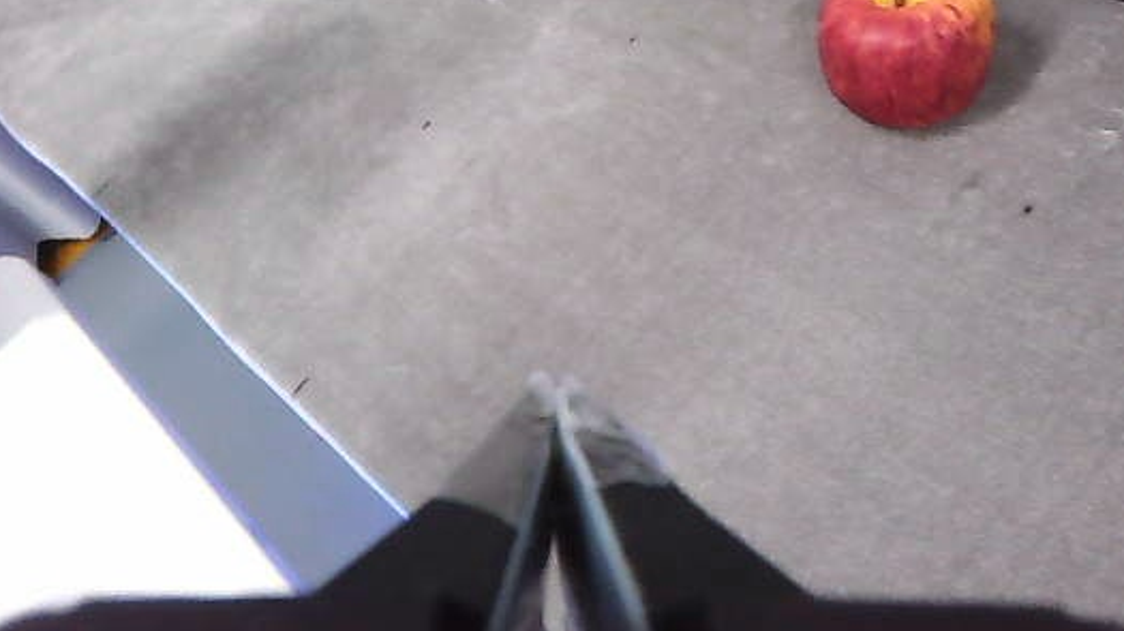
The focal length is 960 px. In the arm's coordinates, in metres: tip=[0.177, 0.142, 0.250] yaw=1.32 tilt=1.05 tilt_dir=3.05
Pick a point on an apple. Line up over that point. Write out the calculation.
Apple: at (908, 13)
Going straight down, the gripper lands: below the picture
Gap right in the picture: about 0.101 m
Gap up in the picture: about 0.244 m
Picture right, in the arm's axes = (cos(yaw), sin(yaw)) = (cos(1.32), sin(1.32)) = (0.248, 0.969)
Picture up, in the arm's axes = (-sin(yaw), cos(yaw)) = (-0.969, 0.248)
Move = gap right * picture right + gap up * picture up = 0.101 * (0.248, 0.969) + 0.244 * (-0.969, 0.248) = (-0.211, 0.158) m
Goal = tip + move = (0.177, 0.142) + (-0.211, 0.158) = (-0.034, 0.300) m
Distance to move = sqrt((-0.211)^2 + 0.158^2) = 0.264 m
Lined up before moving (within 0.02 m)? 0.264 >= 0.02, so no
